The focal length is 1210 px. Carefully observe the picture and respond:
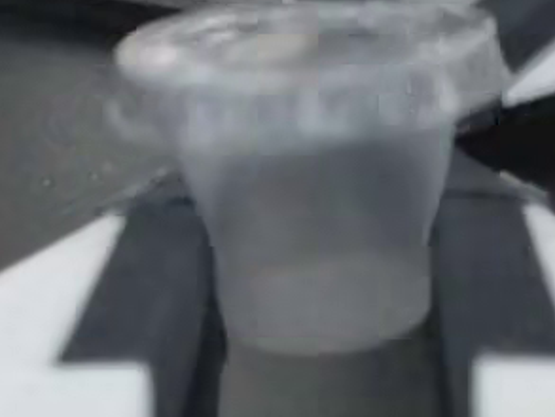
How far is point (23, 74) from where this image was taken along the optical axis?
477 millimetres

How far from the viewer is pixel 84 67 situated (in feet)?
1.599

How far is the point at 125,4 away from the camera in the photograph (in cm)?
50.4

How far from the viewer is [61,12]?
0.515 m

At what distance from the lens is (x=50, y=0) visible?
20.23 inches

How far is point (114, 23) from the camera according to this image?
510 mm

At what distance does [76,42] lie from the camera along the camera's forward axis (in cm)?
50.4

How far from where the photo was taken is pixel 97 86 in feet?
1.553

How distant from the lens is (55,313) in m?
0.082
